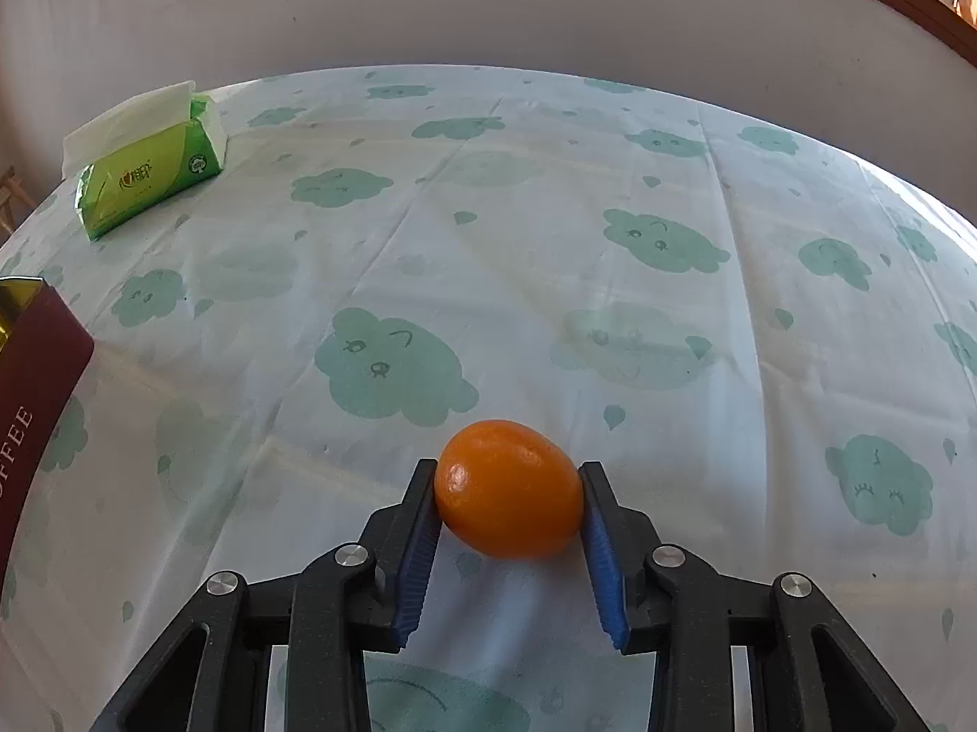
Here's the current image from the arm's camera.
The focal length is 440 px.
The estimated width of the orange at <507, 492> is 3.6 cm.
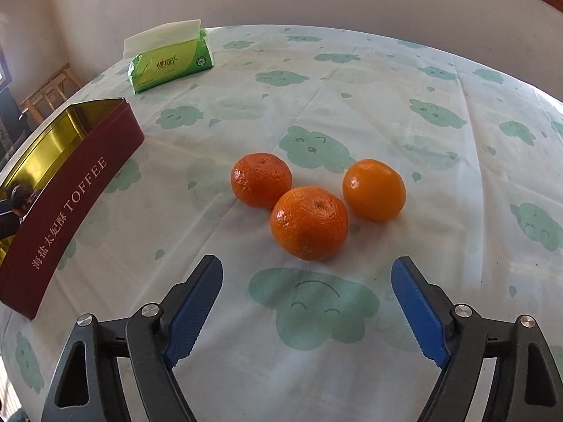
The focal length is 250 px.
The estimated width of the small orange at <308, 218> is 3.9 cm.
